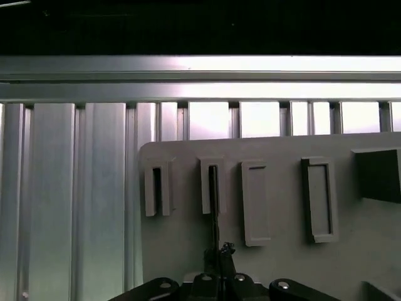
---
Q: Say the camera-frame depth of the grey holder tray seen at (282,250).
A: Approximately 7.1 inches.
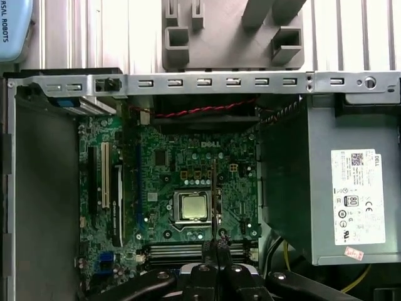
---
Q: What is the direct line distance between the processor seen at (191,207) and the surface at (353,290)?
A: Approximately 8.7 inches.
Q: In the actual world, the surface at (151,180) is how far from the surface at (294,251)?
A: Approximately 8.9 inches.
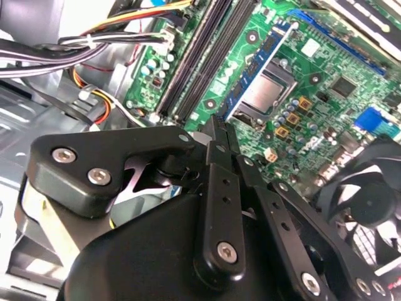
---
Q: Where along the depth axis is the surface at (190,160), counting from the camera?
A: Approximately 4.6 inches.
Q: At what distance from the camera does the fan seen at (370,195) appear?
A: Approximately 7.8 inches.
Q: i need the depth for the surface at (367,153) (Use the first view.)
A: Approximately 6.8 inches.
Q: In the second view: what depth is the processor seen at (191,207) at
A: Approximately 13.2 inches.
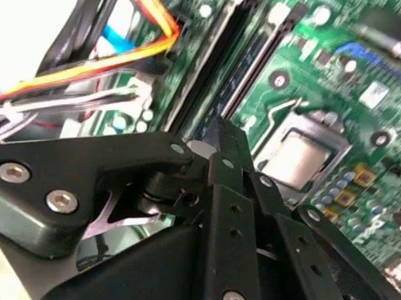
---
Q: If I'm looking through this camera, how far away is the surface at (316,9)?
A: Approximately 6.9 inches.
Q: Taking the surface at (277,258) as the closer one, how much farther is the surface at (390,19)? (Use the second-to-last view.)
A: Approximately 3.1 inches.
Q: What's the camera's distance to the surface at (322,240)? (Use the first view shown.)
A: Approximately 6.7 inches.
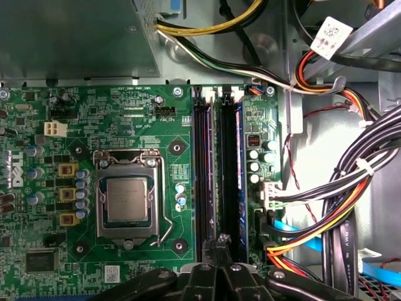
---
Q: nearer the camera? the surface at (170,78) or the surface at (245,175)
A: The surface at (245,175).
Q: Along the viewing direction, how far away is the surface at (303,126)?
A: Approximately 8.4 inches.
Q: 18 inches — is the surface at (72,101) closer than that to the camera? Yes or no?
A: Yes.
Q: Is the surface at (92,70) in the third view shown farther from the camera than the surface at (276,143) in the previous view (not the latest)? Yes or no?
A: Yes.
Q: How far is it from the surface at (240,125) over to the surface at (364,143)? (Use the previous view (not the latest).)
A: Approximately 3.1 inches.
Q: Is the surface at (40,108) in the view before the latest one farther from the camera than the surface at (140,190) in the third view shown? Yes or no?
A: Yes.
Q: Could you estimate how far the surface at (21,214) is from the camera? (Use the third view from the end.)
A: Approximately 3.3 inches.
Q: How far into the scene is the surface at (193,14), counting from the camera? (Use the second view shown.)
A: Approximately 13.1 inches.
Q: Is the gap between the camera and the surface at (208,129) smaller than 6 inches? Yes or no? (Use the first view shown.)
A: No.
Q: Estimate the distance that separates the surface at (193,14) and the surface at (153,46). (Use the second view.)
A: Approximately 2.8 inches.
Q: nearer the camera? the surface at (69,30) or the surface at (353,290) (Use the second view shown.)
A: The surface at (353,290).
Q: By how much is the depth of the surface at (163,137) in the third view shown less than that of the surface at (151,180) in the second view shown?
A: 9.1 inches.
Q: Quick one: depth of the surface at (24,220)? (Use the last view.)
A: Approximately 7.3 inches.
